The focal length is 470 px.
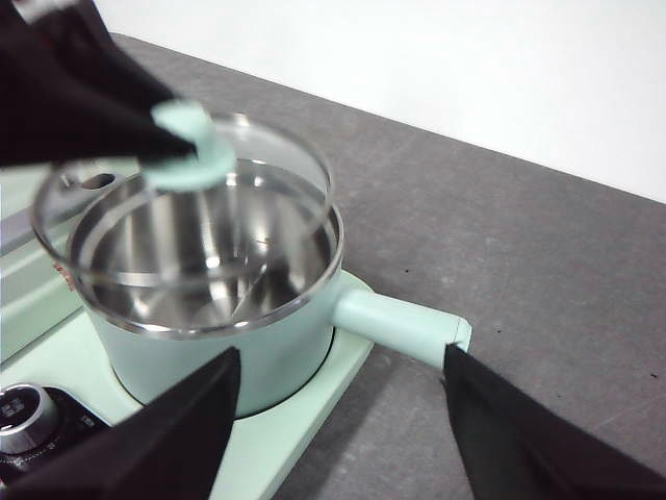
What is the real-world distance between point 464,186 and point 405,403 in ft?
1.046

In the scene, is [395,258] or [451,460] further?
[395,258]

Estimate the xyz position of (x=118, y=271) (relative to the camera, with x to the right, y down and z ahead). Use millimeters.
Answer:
(-135, 14, 286)

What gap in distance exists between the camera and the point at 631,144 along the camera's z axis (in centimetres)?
57.3

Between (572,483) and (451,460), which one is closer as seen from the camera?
(572,483)

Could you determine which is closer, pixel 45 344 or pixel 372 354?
pixel 45 344

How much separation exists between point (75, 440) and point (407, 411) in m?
0.219

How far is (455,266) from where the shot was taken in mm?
478

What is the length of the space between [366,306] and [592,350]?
0.249 metres

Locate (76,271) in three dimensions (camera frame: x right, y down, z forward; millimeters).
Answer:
(-137, 12, 244)

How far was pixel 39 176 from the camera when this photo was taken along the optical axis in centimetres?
40.0

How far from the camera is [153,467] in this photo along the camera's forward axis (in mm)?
78

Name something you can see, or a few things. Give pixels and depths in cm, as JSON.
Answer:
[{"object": "lid", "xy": [188, 203], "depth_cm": 29.9}]

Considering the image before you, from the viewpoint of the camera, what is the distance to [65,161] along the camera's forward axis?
17.1 centimetres

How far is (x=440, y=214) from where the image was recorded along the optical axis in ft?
1.782

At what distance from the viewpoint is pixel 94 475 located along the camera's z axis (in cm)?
6.9

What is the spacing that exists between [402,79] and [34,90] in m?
0.592

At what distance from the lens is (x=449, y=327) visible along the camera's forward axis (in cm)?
25.9
